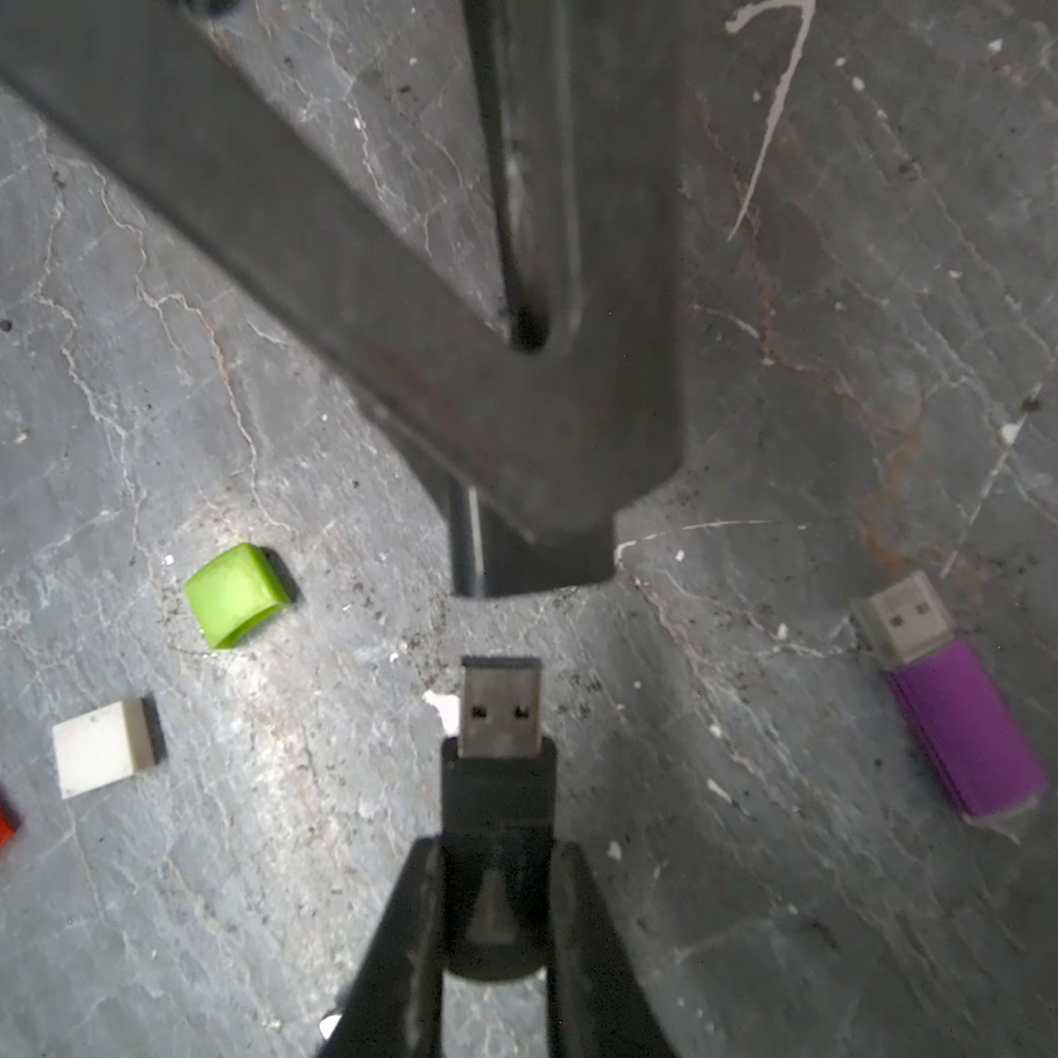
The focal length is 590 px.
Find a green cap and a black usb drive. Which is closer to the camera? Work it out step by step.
Green cap: pixel (240, 594), depth ≈ 13.8 cm
Black usb drive: pixel (499, 769), depth ≈ 8.7 cm
Compare the depths: 8.7 < 13.8
Answer: black usb drive
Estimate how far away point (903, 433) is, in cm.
13.9
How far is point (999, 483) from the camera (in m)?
0.136
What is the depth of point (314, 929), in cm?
13.4
